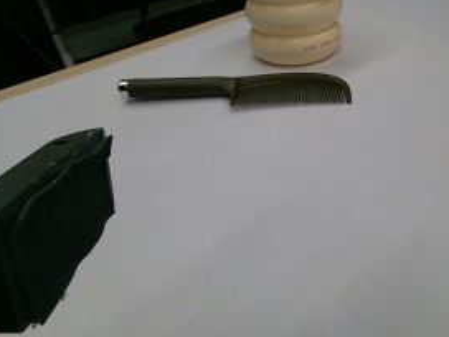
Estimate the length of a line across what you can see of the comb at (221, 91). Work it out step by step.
Real size ≈ 20.7 cm
Edges: (128, 95), (349, 87)
Size in the image = √((349 - 128)² + (95 - 87)²) = 221 px
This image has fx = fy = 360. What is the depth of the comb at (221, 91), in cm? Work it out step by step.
Depth = focal length × real size / size in the image = 360 × 20.7 / 221 = 33.7 cm
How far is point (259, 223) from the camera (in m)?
0.207
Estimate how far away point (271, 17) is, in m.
0.348
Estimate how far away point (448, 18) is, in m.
0.450
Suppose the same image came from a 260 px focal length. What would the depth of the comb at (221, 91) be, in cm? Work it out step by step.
Depth = focal length × real size / size in the image = 260 × 20.7 / 221 = 24.4 cm
